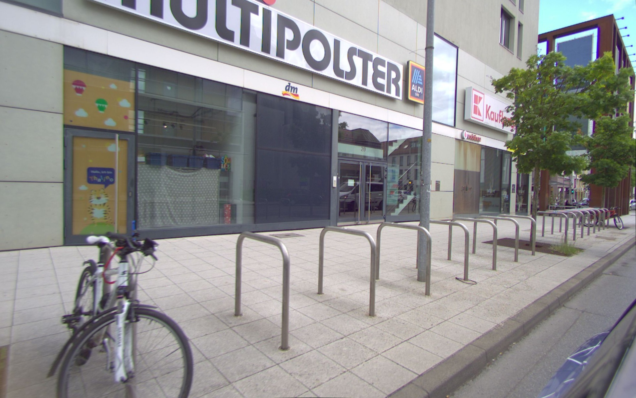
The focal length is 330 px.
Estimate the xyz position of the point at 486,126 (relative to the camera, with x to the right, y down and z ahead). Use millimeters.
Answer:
(9341, -3580, 17778)

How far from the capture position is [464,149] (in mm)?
16302

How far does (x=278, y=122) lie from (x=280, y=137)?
0.41 meters

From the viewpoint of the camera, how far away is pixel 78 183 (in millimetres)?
6298

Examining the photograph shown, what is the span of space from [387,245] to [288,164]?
3675 millimetres

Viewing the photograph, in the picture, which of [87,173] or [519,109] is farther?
[519,109]

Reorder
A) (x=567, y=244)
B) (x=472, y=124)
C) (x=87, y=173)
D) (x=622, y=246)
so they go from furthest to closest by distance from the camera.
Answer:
(x=472, y=124) → (x=622, y=246) → (x=567, y=244) → (x=87, y=173)

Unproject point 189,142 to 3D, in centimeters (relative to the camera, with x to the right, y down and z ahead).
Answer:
(-399, -162, 1060)

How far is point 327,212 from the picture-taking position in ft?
34.6

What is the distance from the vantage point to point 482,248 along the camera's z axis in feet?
25.9

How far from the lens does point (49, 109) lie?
600 centimetres

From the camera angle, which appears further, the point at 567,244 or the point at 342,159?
the point at 342,159

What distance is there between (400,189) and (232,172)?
3435cm

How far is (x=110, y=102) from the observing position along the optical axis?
21.9ft

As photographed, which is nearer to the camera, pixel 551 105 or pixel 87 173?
pixel 87 173

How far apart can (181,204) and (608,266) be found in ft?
31.5

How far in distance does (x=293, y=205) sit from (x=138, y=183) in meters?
4.10

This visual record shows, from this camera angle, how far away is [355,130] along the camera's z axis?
1677 centimetres

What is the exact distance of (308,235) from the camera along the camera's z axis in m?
8.65

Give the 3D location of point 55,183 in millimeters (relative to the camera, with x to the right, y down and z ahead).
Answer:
(-4783, -213, 6090)

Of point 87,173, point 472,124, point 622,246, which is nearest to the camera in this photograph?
point 87,173

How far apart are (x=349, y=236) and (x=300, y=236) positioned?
4.56ft

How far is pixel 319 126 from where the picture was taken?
10.2 m
